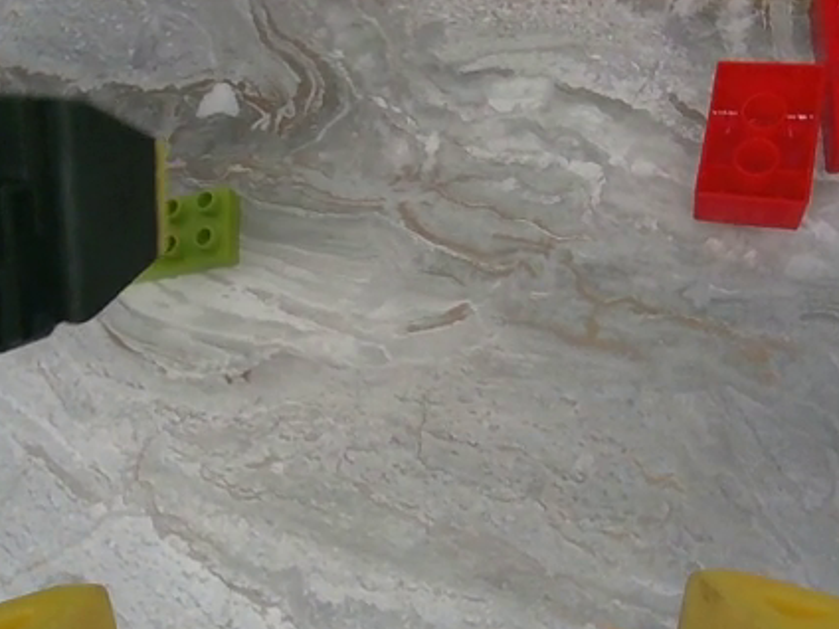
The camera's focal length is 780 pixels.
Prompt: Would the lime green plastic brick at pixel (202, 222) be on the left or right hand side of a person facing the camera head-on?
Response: right

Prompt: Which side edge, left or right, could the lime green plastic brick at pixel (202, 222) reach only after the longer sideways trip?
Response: right

